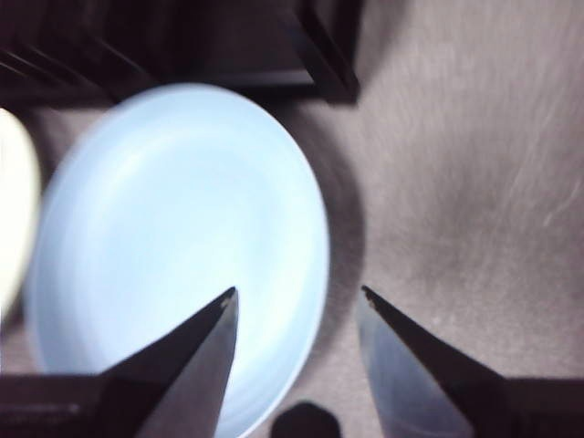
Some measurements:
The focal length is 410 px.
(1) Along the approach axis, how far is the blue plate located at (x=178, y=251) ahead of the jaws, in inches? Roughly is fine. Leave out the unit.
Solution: 5
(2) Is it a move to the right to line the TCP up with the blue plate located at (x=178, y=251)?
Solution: Nope
